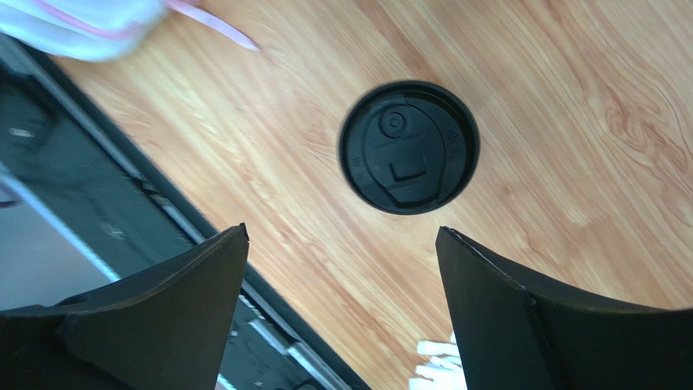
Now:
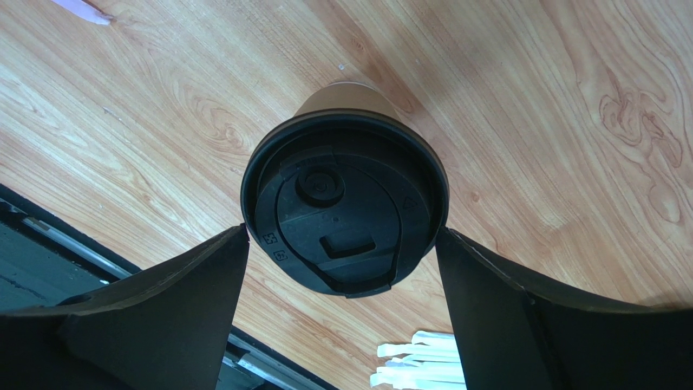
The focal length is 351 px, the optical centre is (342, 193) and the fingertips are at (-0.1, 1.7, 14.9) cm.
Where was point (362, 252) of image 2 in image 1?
[417, 176]
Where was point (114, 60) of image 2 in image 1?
[253, 74]
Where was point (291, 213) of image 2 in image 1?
[372, 142]
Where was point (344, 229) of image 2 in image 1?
[406, 157]
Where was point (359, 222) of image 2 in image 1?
[417, 151]
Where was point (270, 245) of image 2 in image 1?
[356, 167]
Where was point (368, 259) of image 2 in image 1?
[421, 183]
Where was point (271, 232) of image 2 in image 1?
[358, 157]
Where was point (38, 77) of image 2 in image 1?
[202, 84]
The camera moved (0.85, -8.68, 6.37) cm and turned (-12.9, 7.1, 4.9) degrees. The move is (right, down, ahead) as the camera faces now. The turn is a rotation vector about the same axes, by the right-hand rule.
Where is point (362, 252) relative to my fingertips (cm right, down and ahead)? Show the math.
Same point in image 1: (417, 176)
Lens distortion: small
Without the rotation = (417, 176) rotated by (12.9, -7.1, -4.9) degrees = (369, 91)
Parallax in y = 91 − 252 = -161 px
Pixels from centre = 91 − 193 = -102 px
Depth = (focal length × move down − pixels from centre × move ahead) / parallax = (351 × (-8.68) − (-102) × 6.37) / (-161) = (-3046.68 − (-649.74)) / (-161) = -2396.94 / (-161) = 14.9 cm
Right of the camera = (x − centre x) × depth / focal length = (362 − 342) × 14.9 / 351 = 0.8 cm
Down from the camera = (y − centre y) × depth / focal length = (252 − 193) × 14.9 / 351 = 2.5 cm
From the fingertips = (right, down, depth) − fingertips = (0.8, 2.5, 14.9) − (-0.1, 1.7, 14.9) = (0.9, 0.8, 0.0) cm
Would the fingertips close on that exact spot? yes
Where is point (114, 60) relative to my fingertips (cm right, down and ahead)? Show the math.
Same point in image 1: (253, 74)
Lens distortion: small
Without the rotation = (253, 74) rotated by (12.9, -7.1, -4.9) degrees = (176, -19)
Parallax in y = -19 − 60 = -79 px
Pixels from centre = -19 − 193 = -212 px
Depth = (focal length × move down − pixels from centre × move ahead) / parallax = (351 × (-8.68) − (-212) × 6.37) / (-79) = (-3046.68 − (-1350.44)) / (-79) = -1696.24 / (-79) = 21.5 cm
Right of the camera ≈ -14.1 cm
Down from the camera ≈ -8.3 cm
From the fingertips = (right, down, depth) − fingertips = (-14.1, -8.3, 21.5) − (-0.1, 1.7, 14.9) = (-14.0, -10.0, 6.6) cm
Would the fingertips close on that exact spot? no
